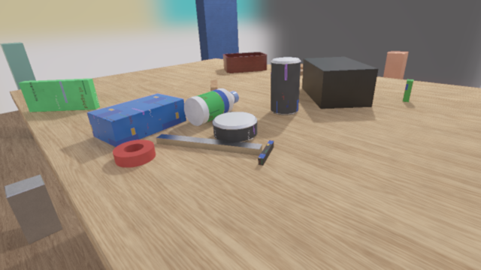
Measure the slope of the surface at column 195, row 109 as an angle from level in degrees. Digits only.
90
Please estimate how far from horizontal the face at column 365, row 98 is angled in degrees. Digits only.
90
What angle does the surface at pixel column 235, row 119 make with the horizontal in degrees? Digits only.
0
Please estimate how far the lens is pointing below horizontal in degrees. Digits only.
24
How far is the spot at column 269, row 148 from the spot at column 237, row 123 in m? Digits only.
0.08
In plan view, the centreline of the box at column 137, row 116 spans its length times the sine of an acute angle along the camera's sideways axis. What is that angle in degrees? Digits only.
39
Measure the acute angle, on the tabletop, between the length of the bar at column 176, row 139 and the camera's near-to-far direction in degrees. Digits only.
71
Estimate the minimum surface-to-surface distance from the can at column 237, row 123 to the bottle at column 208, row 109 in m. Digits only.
0.03
